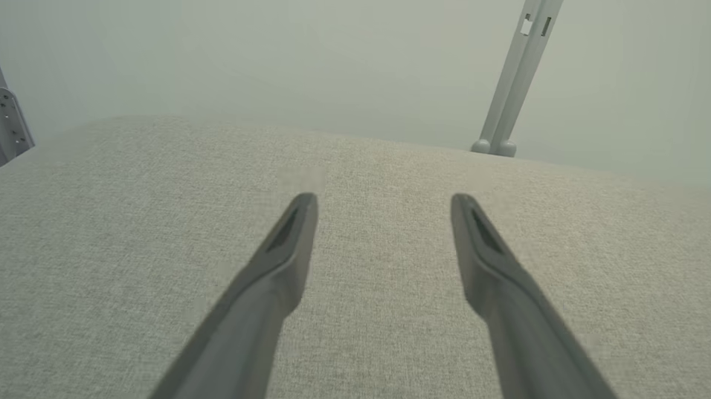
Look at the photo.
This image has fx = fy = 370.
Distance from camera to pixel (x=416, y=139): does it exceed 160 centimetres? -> no
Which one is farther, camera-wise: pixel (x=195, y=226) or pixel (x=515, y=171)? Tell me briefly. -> Of pixel (x=195, y=226) and pixel (x=515, y=171), the camera is farther from pixel (x=515, y=171).
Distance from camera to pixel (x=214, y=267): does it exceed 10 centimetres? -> yes
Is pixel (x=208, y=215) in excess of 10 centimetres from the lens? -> yes
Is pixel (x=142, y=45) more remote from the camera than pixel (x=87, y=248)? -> yes
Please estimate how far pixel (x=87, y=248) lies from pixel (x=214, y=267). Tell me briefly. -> Pixel (x=87, y=248) and pixel (x=214, y=267) are 8.4 centimetres apart.
